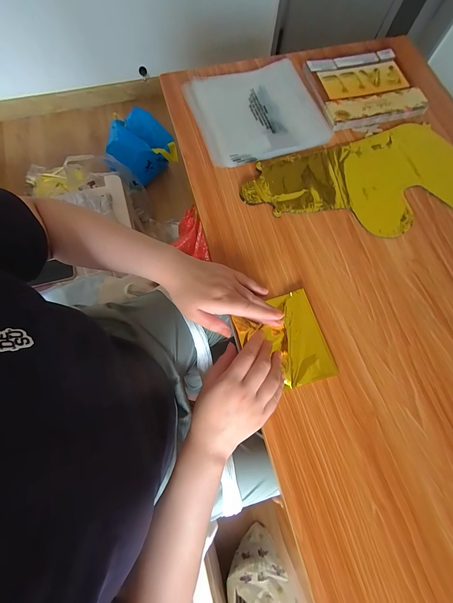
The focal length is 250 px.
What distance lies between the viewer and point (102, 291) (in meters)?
0.652

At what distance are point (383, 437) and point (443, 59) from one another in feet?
3.069

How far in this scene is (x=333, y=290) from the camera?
1.197ft

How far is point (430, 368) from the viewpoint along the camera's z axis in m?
0.338

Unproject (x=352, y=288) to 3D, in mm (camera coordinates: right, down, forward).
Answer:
(187, -19, 365)

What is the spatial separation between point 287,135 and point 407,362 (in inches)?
16.37

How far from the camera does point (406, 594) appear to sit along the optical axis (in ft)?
0.887

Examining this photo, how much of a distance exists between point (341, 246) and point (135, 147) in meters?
1.162

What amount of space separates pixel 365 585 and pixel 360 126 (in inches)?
26.41

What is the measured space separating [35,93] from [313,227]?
191.2cm

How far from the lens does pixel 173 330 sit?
55.7 cm

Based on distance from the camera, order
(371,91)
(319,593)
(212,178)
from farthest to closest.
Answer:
(371,91)
(212,178)
(319,593)

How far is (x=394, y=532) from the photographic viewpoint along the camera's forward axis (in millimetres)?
279

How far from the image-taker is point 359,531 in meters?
0.283

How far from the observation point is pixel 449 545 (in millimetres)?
272

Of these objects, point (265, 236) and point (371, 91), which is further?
point (371, 91)

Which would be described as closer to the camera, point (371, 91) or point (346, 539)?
point (346, 539)

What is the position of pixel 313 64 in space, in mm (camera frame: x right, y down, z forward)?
(168, -461, 478)

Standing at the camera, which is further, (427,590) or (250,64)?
(250,64)

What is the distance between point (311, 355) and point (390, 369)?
110 mm

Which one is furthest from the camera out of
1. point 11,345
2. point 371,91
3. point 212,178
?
point 371,91

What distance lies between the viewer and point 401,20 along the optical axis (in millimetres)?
653

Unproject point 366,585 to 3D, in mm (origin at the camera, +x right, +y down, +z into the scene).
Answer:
(155, 314, 271)
